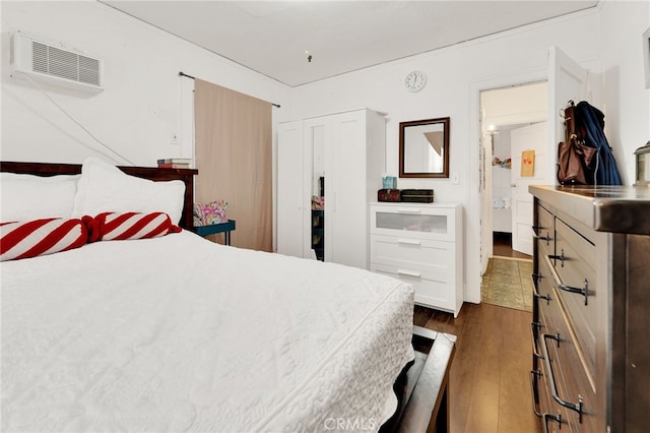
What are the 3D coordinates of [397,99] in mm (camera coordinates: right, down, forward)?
(805, -1300, 3342)

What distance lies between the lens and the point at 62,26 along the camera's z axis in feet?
6.97

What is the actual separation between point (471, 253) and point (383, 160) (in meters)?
1.35

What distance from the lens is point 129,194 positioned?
1.88 meters

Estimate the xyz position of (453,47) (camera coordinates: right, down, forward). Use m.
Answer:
(1.27, -1.67, 2.97)

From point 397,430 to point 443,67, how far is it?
3.19 meters

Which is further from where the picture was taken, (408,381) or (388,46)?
(388,46)

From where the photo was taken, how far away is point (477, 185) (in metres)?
2.91

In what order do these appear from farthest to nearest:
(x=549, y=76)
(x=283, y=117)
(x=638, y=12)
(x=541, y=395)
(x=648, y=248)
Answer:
(x=283, y=117) → (x=549, y=76) → (x=638, y=12) → (x=541, y=395) → (x=648, y=248)

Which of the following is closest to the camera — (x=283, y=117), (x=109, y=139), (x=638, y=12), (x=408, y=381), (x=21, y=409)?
(x=21, y=409)

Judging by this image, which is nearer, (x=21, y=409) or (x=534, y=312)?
(x=21, y=409)

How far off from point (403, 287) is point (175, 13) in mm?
2765

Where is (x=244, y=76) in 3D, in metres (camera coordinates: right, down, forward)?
(-0.93, -1.61, 3.48)

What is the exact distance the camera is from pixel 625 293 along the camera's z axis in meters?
0.39

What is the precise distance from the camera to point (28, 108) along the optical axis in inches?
79.7

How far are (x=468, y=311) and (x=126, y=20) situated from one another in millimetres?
3856

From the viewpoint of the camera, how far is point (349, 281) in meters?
1.14

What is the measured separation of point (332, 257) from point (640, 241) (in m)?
3.02

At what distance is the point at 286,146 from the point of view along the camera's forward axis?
361 centimetres

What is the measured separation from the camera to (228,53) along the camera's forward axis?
316 cm

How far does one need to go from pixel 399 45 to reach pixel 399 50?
0.11m

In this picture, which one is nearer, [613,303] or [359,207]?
[613,303]

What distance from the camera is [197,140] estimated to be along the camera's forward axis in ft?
9.80
